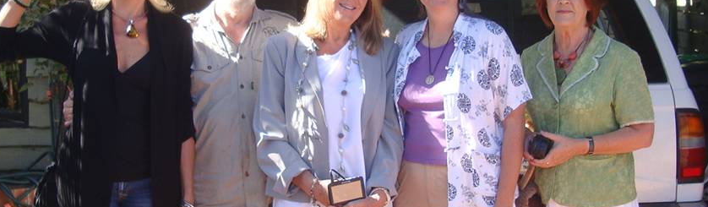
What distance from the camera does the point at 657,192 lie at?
394 cm

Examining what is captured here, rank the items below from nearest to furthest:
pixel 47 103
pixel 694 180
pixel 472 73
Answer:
pixel 472 73 < pixel 694 180 < pixel 47 103

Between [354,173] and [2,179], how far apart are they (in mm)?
2624

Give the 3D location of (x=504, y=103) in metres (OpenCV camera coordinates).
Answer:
(0.49, 0.00, 3.20)

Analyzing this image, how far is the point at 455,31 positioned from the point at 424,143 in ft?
1.24

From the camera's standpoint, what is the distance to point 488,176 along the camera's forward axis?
10.5 feet

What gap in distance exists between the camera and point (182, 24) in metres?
3.40

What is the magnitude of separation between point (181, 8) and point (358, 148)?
5642mm

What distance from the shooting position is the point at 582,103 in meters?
3.28

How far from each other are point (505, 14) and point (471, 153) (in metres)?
1.50

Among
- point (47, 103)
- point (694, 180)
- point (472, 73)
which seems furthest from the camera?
point (47, 103)

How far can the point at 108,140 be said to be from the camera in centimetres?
325

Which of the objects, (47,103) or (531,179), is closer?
(531,179)

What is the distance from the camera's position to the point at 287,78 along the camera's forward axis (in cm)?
323

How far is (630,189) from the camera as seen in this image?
3347 mm

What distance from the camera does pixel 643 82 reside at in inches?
130

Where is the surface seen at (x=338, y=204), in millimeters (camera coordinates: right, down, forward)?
(-49, 315, 3098)

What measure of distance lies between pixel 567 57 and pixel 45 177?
6.19ft

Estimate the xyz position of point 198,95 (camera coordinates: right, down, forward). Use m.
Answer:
(-0.54, -0.03, 3.45)

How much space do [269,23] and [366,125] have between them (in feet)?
1.89

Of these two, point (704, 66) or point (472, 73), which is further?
point (704, 66)

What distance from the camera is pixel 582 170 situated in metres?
3.31
